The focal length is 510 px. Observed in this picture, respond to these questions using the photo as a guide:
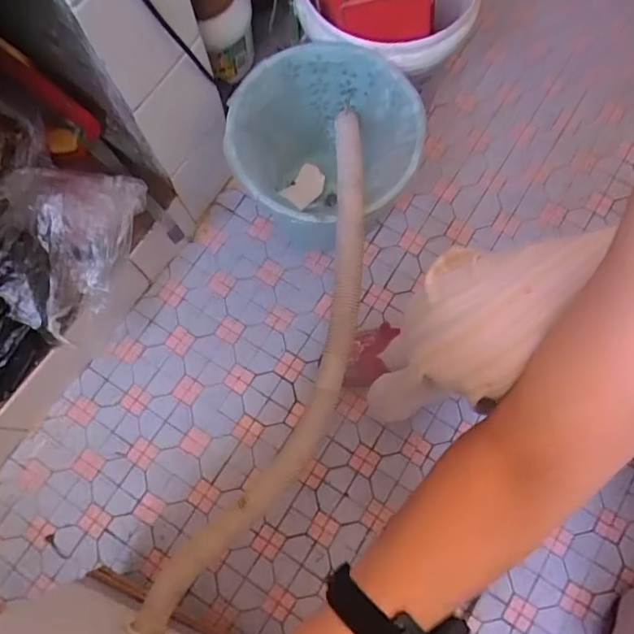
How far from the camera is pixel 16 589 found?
2.492 feet

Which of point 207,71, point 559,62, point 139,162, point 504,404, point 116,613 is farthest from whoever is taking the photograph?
point 559,62

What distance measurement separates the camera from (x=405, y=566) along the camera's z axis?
343 mm

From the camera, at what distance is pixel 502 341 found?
33.6 centimetres

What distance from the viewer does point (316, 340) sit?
0.853m

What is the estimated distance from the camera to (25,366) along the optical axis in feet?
2.419

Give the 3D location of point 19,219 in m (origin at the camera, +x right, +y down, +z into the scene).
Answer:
(-0.399, -0.130, 0.687)

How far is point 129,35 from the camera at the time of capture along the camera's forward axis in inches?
22.74

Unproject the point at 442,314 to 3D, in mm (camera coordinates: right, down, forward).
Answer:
(87, -1, 356)

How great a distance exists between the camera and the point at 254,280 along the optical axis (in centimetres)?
87.3

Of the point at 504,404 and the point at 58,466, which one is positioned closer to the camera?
the point at 504,404

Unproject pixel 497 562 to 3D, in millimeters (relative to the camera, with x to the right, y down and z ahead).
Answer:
(119, 162, 339)

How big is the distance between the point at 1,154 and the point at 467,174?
0.731 meters

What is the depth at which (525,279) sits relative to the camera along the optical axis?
0.343 meters

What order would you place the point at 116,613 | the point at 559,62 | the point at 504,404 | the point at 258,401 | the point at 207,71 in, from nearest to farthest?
the point at 504,404 < the point at 116,613 < the point at 207,71 < the point at 258,401 < the point at 559,62

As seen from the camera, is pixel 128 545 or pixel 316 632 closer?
pixel 316 632

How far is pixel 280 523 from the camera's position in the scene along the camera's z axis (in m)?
0.789

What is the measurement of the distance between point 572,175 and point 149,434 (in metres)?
0.848

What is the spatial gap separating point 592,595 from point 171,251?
0.830 metres

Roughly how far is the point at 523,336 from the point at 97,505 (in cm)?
71.5

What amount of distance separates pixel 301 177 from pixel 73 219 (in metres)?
0.362

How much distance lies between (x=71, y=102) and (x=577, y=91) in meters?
0.836

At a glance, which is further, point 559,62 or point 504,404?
point 559,62
